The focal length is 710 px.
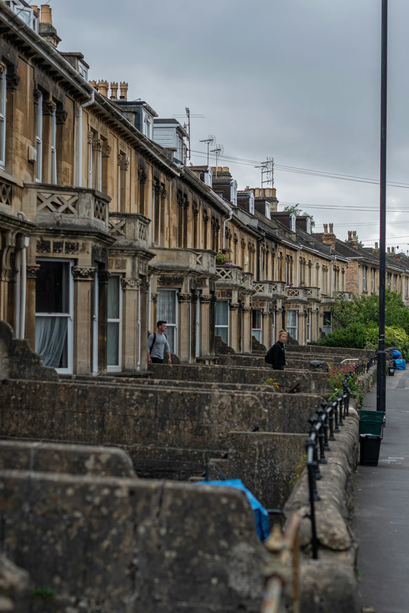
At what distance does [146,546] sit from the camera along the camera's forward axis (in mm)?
4379

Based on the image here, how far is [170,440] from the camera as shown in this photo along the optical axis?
9953 mm

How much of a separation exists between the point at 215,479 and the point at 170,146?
820 inches

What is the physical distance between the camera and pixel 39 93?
14531 mm

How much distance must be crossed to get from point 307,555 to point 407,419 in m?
14.3

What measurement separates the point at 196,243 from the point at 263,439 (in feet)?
68.0

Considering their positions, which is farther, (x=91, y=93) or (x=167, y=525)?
(x=91, y=93)

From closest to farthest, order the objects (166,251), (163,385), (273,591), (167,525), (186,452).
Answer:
(273,591)
(167,525)
(186,452)
(163,385)
(166,251)

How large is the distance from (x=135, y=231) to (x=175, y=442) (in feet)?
26.0

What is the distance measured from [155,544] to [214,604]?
499mm

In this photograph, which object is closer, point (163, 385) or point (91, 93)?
point (163, 385)

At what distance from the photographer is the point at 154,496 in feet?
14.5

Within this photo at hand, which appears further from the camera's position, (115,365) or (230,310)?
(230,310)

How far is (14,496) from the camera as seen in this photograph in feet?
14.7

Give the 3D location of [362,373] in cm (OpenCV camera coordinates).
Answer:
(567, 241, 2556)

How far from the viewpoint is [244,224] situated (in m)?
38.6

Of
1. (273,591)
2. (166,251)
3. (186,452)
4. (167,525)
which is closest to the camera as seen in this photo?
(273,591)

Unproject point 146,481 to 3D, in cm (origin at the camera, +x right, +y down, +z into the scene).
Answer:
(-37, 112, 456)

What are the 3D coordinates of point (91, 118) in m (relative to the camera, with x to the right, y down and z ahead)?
(-2.77, -4.62, 17.52)

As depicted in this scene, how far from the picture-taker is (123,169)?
20.2 m

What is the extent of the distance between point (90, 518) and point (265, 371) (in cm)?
1339

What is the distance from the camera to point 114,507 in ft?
14.5

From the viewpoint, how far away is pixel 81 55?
1755cm
